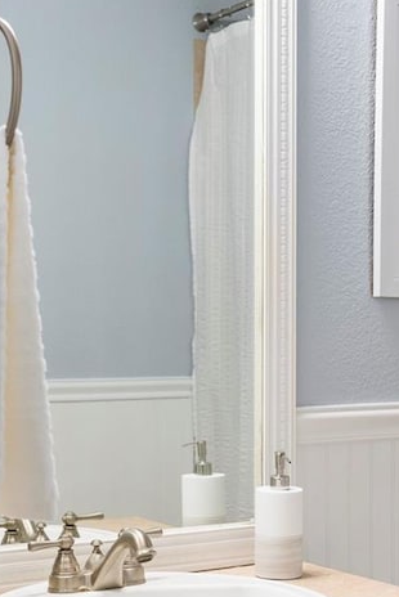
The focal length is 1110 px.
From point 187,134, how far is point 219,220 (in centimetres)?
16

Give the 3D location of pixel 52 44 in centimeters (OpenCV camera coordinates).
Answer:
(-23, -40, 180)

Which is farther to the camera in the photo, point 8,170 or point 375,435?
point 375,435

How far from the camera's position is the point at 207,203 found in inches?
76.8

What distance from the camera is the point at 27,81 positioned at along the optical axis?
1.78m

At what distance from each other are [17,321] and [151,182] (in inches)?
18.6

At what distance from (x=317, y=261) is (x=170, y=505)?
532mm

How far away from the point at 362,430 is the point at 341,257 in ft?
1.08

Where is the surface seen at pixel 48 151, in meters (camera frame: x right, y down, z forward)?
(-0.24, -0.23, 1.80)

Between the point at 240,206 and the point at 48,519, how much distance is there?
706 mm

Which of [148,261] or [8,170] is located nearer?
[8,170]

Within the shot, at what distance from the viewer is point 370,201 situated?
213 centimetres

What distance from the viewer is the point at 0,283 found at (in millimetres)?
1409

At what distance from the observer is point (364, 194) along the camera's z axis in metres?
2.12

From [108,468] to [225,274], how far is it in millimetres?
406

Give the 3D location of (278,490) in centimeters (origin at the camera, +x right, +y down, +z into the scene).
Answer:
(13, 32, 181)

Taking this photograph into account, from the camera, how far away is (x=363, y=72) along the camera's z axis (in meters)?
2.13

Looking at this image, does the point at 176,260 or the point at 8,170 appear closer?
the point at 8,170

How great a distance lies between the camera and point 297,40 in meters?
2.04

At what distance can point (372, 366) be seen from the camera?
2126 mm

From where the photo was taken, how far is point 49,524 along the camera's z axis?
1.75 m
